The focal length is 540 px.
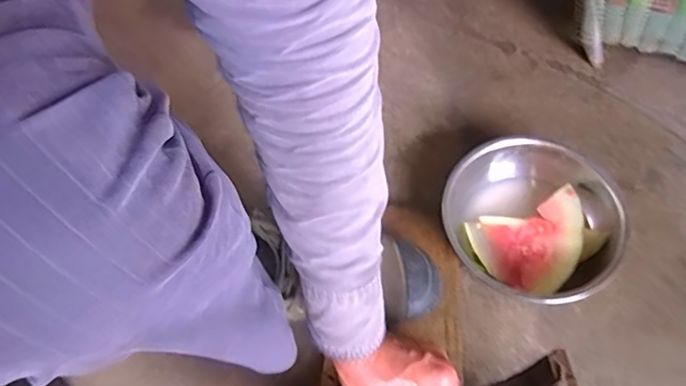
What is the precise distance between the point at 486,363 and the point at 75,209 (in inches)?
19.68

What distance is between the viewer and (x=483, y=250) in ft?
1.980

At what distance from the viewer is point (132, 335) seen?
176 millimetres

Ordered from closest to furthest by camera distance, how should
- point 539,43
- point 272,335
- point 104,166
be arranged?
point 104,166 → point 272,335 → point 539,43

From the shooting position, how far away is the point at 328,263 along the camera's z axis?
1.245 ft

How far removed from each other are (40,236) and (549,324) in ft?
1.772

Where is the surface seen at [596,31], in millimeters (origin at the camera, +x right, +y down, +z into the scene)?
(330, -210, 681)

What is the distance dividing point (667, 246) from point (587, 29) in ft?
0.958

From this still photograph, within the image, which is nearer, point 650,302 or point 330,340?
point 330,340

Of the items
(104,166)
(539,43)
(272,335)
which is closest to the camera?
(104,166)

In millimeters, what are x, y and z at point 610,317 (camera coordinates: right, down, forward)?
(288, 134, 565)

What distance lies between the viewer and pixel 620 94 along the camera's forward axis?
2.297ft

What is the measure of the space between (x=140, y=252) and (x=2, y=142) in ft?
0.149

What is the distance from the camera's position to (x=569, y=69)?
0.735 metres

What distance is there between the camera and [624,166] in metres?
0.652

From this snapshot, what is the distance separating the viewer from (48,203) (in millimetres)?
146

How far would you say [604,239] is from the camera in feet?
1.855

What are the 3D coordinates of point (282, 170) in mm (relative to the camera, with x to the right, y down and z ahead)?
(-40, -15, 356)

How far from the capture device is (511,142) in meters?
0.593

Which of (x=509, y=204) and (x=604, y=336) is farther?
(x=509, y=204)

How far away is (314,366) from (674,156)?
0.505 metres

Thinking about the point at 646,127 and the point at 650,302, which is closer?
the point at 650,302

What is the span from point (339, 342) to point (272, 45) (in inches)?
9.08
